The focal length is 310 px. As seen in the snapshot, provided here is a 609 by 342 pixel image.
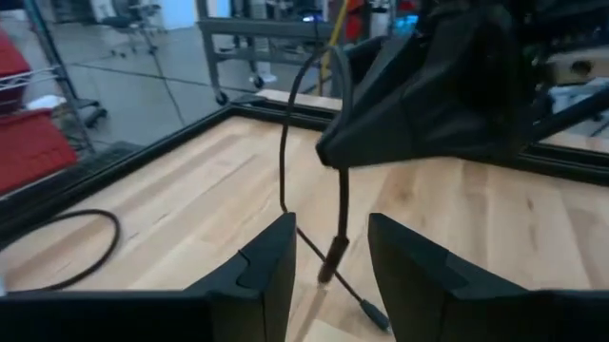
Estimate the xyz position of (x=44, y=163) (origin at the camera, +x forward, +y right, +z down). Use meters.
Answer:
(1.078, -0.928, -0.035)

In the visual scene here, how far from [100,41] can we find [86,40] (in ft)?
0.585

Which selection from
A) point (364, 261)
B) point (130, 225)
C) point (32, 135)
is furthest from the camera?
point (32, 135)

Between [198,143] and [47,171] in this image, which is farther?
[47,171]

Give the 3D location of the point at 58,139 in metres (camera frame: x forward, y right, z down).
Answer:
(1.120, -0.913, -0.128)

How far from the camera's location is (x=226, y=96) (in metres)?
2.778

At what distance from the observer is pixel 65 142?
3.731 ft

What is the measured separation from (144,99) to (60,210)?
2854 mm

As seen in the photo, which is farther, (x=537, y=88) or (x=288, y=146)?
(x=288, y=146)

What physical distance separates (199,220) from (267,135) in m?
0.244

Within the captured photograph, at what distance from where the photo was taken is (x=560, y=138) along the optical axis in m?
0.509

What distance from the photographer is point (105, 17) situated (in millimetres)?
4320

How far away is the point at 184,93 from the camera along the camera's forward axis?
9.813 feet

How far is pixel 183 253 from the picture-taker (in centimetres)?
33.5

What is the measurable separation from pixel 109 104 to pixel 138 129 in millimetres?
762

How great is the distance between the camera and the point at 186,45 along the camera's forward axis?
495.1 cm

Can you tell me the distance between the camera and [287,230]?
0.286 feet
